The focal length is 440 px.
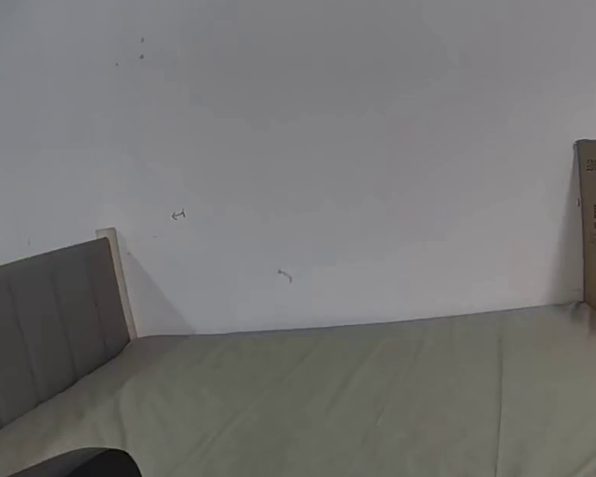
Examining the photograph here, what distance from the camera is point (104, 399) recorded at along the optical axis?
0.97 meters

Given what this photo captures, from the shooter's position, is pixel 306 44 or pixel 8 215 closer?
pixel 306 44

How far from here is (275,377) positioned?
38.82 inches

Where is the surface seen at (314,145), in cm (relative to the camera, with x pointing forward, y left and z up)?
(126.4, -4.4, 27.1)

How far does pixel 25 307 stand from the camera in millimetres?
1001

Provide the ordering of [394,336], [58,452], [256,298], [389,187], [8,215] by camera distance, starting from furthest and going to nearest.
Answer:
[8,215], [256,298], [389,187], [394,336], [58,452]

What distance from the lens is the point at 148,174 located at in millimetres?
1398

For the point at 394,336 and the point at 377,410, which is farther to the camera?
the point at 394,336

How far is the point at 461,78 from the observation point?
1141 millimetres

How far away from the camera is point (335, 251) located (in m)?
1.29

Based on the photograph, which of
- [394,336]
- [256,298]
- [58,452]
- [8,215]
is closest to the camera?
[58,452]

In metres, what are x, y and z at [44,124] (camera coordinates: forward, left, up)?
(1.475, 0.977, 0.418)

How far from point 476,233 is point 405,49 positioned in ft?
1.90

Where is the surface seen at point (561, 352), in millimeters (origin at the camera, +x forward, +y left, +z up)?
(830, -577, -259)

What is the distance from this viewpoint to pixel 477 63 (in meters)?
1.12

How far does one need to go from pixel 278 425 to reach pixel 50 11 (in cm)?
167.4

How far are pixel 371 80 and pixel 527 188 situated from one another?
1.829 ft

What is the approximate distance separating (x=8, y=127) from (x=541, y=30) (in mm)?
1954

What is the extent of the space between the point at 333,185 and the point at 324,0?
566 millimetres

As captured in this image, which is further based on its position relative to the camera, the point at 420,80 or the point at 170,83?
the point at 170,83

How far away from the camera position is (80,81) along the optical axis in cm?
141.5

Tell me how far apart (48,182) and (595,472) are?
1791mm

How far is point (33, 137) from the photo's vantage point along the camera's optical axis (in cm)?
149.4
